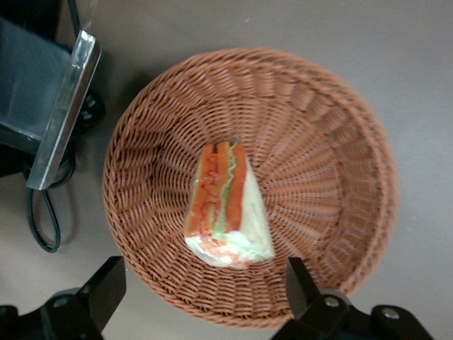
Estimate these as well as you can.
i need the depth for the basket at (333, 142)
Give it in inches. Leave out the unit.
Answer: 11.2
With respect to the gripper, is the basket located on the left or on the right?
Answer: right
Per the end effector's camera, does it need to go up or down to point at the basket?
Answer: up
